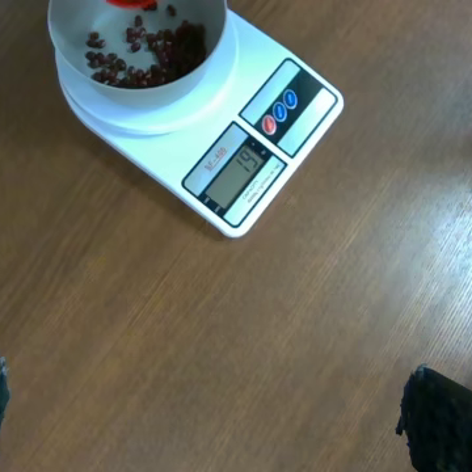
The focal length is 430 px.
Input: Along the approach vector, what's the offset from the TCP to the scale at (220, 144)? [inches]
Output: about 10.2 inches
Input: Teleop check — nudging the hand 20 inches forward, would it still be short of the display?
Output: no
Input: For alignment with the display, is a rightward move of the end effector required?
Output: yes
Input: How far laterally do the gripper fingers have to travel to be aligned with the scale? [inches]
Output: 0.3 inches to the right
